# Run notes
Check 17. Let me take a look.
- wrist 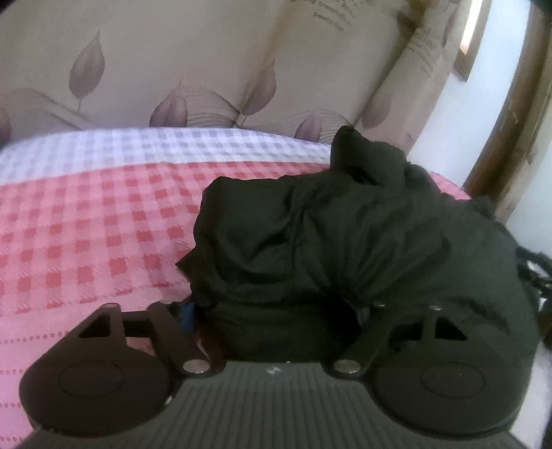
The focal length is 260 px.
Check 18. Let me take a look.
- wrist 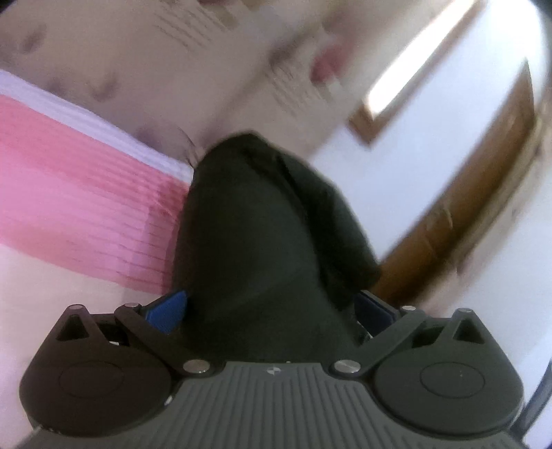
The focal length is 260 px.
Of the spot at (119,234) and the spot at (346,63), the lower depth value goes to the spot at (119,234).
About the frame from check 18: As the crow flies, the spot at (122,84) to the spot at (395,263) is 121.2 cm.
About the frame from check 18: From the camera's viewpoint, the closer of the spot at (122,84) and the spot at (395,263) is the spot at (122,84).
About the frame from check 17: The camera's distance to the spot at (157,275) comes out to 15.3 cm.
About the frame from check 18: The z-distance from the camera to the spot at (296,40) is 43.7 cm.
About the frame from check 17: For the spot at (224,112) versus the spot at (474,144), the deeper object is the spot at (474,144).
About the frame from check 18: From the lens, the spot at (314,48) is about 40.3 cm away.
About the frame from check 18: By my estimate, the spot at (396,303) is 127.8 cm from the camera.
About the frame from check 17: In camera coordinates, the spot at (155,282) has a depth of 14.9 cm.
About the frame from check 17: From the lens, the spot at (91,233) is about 15.7 cm away.
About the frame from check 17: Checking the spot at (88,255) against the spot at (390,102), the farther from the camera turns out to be the spot at (390,102).
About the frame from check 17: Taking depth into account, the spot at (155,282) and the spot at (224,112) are 29.6 cm apart.
